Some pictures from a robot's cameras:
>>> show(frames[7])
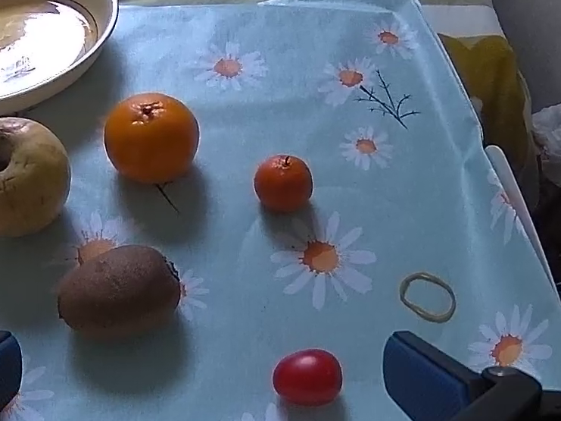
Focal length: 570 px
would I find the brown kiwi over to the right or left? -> left
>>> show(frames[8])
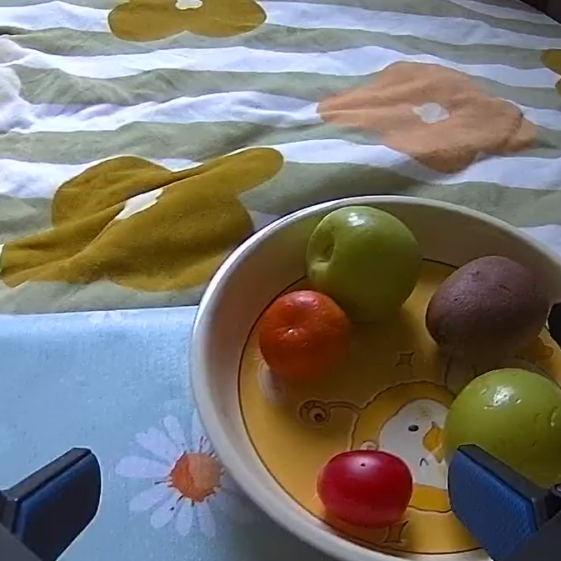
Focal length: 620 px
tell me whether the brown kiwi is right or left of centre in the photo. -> right
